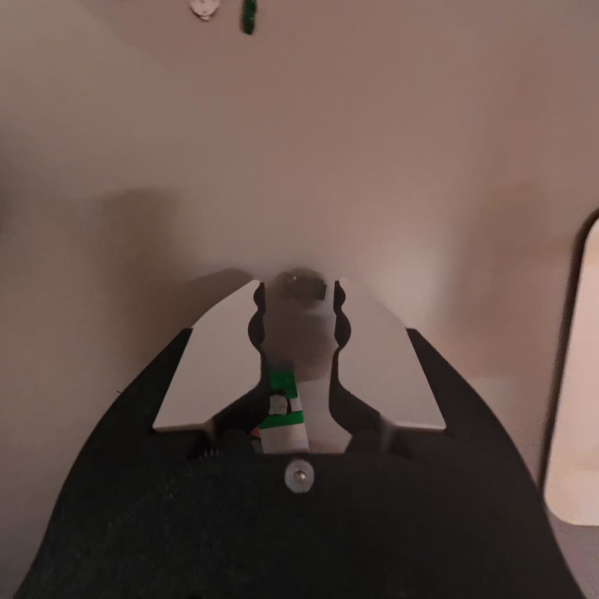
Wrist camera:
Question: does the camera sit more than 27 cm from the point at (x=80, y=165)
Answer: Nope

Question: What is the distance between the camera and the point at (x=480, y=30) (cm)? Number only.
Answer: 14.0

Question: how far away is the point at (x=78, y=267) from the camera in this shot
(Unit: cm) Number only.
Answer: 16.8

